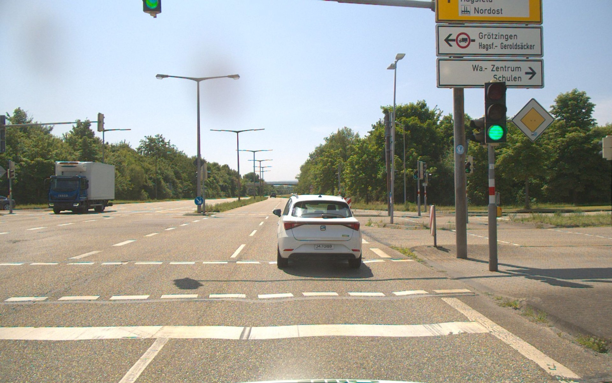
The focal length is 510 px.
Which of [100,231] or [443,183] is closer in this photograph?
[100,231]

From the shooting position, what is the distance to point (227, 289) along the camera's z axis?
26.6 feet

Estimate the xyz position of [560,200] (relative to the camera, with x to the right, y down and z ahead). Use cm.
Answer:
(2493, 116, 5141)

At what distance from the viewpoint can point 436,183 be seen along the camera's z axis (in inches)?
2342

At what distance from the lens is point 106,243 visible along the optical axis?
15.3 metres

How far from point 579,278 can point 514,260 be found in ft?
8.08

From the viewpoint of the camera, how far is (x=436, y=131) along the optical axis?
5783cm

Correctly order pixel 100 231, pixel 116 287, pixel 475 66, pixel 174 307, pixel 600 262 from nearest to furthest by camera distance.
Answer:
1. pixel 174 307
2. pixel 116 287
3. pixel 600 262
4. pixel 475 66
5. pixel 100 231

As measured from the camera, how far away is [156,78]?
1376 inches

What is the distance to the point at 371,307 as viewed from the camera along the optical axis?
6.93 metres

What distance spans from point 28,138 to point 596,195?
68.2 metres

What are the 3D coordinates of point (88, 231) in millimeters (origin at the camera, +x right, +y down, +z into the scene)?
(-8495, 1569, 19669)

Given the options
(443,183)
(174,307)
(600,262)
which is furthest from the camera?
(443,183)

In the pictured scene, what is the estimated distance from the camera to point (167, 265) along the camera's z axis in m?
10.8

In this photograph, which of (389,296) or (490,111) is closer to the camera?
(389,296)

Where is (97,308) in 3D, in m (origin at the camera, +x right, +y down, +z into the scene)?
(-2.82, 1.50, 6.78)

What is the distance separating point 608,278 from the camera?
8.84 metres

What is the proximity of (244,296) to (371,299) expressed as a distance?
1.87m

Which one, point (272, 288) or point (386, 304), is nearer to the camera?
point (386, 304)

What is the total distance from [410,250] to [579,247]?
4.86 metres

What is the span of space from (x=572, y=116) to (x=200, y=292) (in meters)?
52.0

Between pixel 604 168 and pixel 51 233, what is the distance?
51264 millimetres

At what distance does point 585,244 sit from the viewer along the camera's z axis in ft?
49.3
